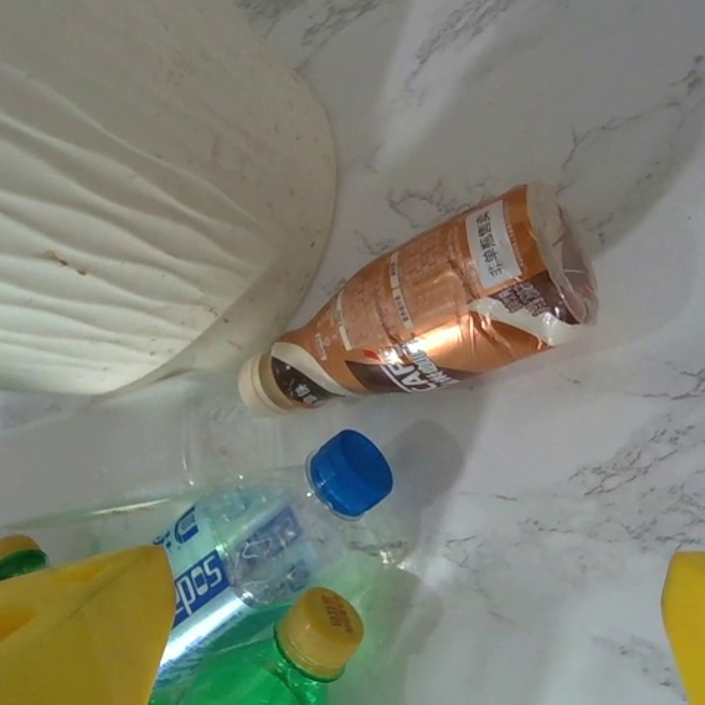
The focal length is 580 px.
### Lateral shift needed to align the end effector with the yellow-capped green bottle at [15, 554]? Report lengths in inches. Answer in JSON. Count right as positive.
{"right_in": -9.1}

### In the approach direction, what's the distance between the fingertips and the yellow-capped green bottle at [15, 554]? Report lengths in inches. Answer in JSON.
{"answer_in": 7.0}

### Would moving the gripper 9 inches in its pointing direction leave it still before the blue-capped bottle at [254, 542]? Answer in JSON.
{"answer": false}

